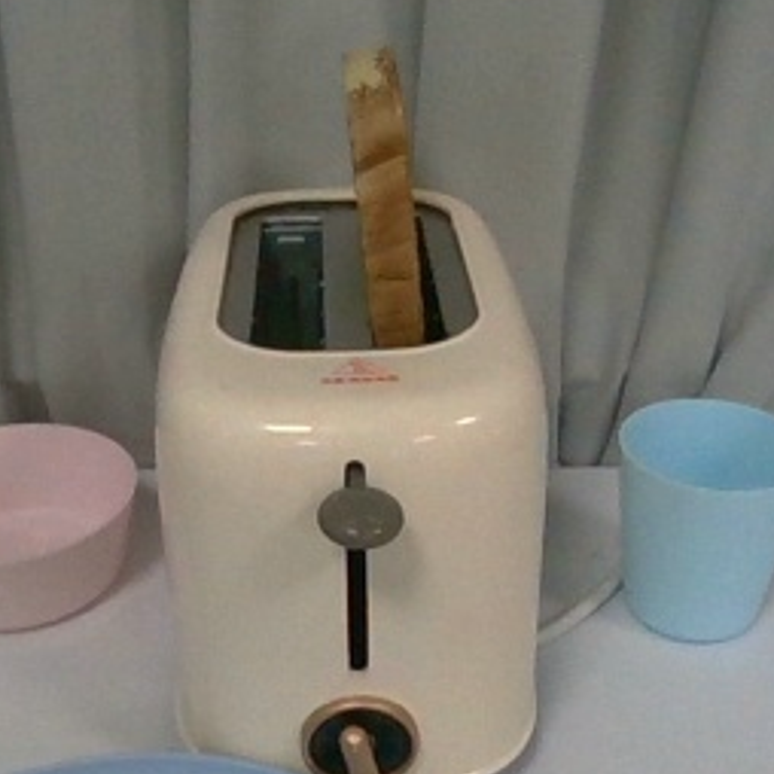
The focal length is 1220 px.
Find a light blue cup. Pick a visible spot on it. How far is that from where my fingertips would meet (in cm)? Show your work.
Where the fingertips would meet: at (401, 726), depth ≈ 10.0 cm
Light blue cup: at (702, 498), depth ≈ 46.6 cm
Forward = object depth - fingertip depth = 46.6 - 10.0 = 36.6 cm
Right of the fingertips ≈ 14.4 cm
Down from the fingertips ≈ -0.5 cm
Straight-line distance = √(forward² + right² + down²) = √(36.6² + 14.4² + (-0.5)²) = 39.3 cm
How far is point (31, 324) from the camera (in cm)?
57.9
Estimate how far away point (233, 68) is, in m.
0.49
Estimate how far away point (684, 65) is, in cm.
50.5
